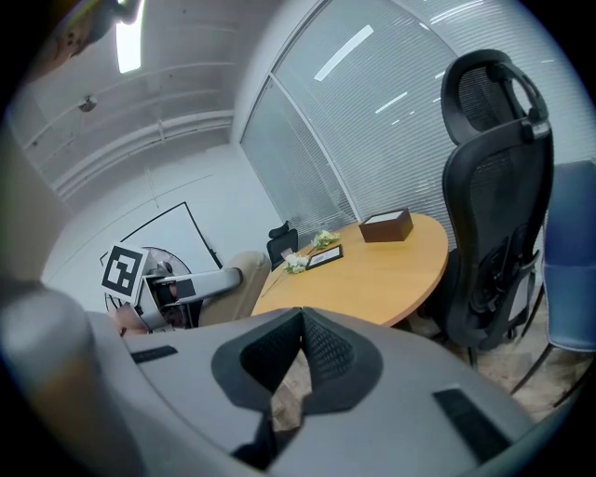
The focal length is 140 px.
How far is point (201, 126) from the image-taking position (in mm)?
1313

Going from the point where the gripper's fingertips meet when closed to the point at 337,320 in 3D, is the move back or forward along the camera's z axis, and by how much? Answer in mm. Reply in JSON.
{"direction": "back", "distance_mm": 21}

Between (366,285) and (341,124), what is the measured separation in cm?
102.8

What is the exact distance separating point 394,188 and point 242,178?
6.061 feet

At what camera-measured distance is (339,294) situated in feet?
1.319

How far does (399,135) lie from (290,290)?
40.34 inches

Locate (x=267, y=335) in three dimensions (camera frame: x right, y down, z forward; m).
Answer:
(-0.019, 0.055, 0.071)

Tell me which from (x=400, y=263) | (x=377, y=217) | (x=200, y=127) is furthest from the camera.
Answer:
(x=200, y=127)

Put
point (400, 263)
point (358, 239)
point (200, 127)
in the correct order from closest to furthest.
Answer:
point (400, 263)
point (358, 239)
point (200, 127)

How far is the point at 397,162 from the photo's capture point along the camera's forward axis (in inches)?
27.45

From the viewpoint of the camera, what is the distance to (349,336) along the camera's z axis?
0.214 ft

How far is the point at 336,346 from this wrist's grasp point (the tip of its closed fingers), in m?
0.049

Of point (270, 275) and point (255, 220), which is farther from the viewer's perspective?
point (255, 220)

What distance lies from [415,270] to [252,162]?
6.840 ft

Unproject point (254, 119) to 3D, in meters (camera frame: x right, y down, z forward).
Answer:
(-0.542, -1.403, 1.306)

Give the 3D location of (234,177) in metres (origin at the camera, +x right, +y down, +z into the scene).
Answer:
(-0.938, -0.876, 1.774)

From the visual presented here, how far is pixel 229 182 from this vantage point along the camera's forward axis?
174.1 cm

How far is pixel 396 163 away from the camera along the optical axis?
0.702 m

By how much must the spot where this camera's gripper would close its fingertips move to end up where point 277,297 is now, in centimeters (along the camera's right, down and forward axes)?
(-9.8, 19.9, 47.7)

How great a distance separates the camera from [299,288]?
0.567 m

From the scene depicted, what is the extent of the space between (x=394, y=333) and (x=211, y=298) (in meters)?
0.199

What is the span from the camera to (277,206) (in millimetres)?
1844

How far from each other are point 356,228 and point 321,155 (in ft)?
2.157

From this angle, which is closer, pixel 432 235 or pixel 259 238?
pixel 432 235

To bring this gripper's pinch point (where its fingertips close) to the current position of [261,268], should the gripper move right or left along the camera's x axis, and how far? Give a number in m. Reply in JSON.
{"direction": "left", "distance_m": 0.049}

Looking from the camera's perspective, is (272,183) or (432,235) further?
(272,183)

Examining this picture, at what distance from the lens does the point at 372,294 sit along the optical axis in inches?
13.06
